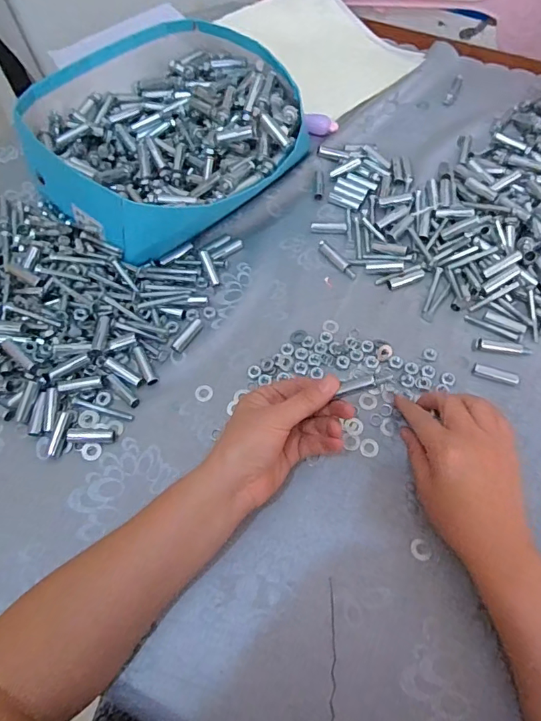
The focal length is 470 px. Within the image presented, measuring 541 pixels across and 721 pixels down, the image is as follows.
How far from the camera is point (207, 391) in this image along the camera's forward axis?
0.44 metres

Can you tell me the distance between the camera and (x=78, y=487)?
39.7 cm

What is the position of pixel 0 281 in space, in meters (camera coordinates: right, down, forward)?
(-0.271, -0.080, 0.471)

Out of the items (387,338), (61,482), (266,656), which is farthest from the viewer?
(387,338)

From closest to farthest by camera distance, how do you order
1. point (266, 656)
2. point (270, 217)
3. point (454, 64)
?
point (266, 656) < point (270, 217) < point (454, 64)

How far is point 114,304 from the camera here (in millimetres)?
456

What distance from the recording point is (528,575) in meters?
0.31

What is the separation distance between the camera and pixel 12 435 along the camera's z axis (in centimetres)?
42.0

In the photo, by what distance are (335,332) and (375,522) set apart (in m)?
0.18

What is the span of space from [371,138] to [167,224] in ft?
1.02

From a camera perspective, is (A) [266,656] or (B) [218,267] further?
(B) [218,267]

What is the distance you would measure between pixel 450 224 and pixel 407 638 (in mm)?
400

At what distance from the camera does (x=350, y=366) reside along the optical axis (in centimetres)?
44.5

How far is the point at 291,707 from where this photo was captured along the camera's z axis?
327mm

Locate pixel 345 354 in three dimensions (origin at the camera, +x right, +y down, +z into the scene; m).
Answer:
(0.072, -0.006, 0.451)

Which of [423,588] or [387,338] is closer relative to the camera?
[423,588]

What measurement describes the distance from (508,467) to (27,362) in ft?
1.38

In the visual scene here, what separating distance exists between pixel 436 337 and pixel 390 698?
0.991 ft

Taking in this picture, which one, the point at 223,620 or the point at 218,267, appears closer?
the point at 223,620

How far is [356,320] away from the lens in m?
0.47

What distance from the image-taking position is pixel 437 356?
17.69 inches

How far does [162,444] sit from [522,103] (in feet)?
2.06

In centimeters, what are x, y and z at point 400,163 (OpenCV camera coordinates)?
(15.7, -23.8, 56.6)
